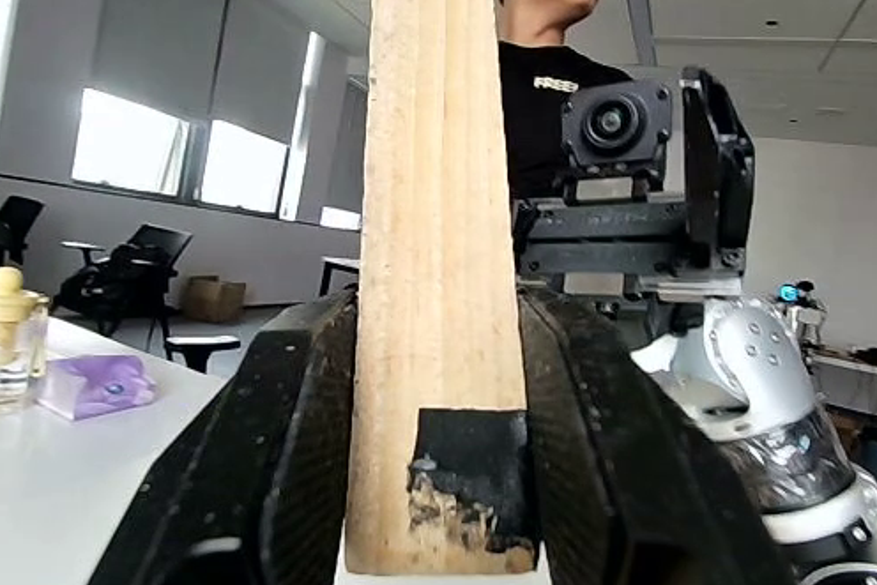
Side to side, the width of the purple tissue box located at <96, 384> is about 8cm.
The z-distance from the camera to the purple tissue box located at <96, 384> is 74cm.
